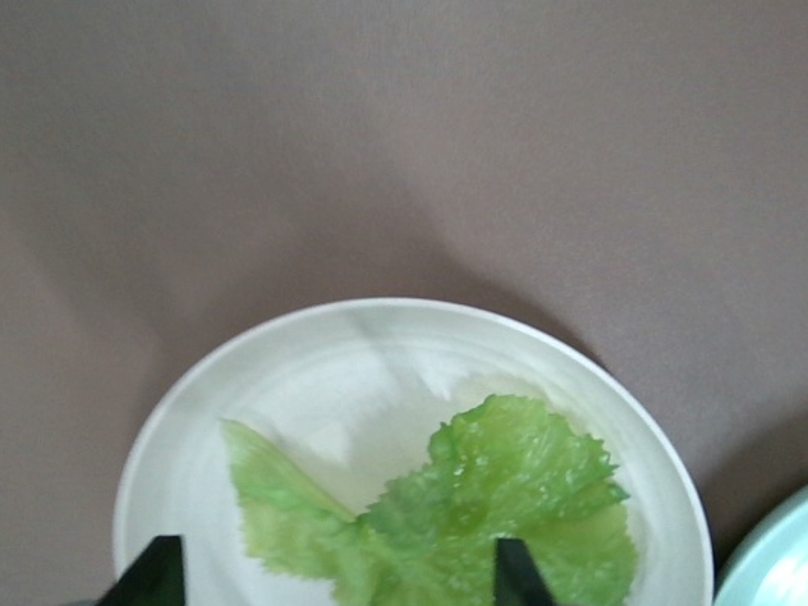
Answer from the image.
1. If this photo were rotated 90 degrees counterclockwise, would the plate near (267, 393) end up nearer the top or bottom?
A. bottom
B. top
A
2. Which way should the camera turn, left or right, for the plate near (267, 393) to still be visible after whatever is at the centre of the current view has left the frame?
A. left
B. right
A
